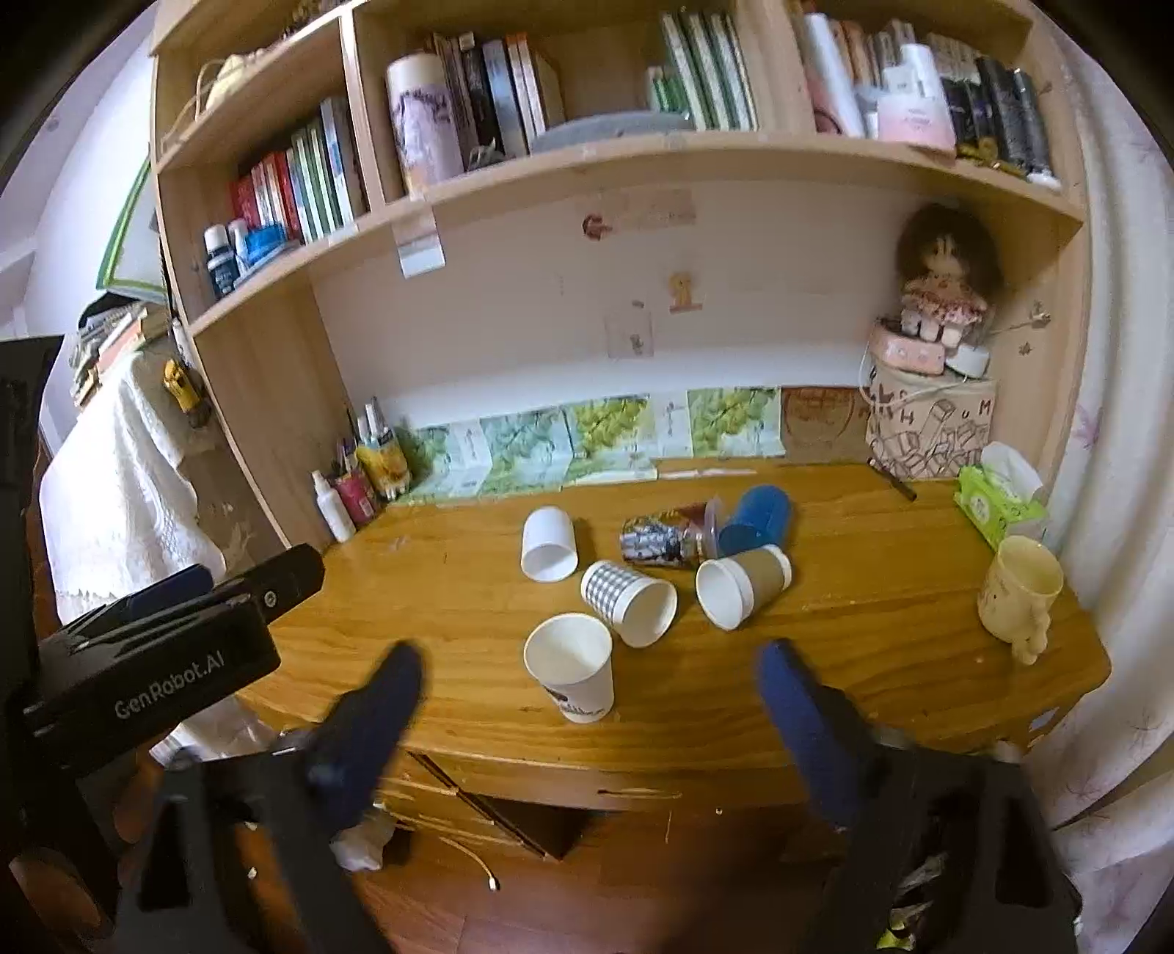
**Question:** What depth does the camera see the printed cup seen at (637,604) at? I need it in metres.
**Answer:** 0.425

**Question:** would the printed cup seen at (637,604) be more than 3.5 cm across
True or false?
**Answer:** True.

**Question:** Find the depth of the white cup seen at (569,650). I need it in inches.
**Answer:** 14.6

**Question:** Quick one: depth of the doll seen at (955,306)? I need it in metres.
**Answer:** 0.425

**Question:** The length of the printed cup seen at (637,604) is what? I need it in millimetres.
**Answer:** 100

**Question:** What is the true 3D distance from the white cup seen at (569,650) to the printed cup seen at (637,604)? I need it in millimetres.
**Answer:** 88

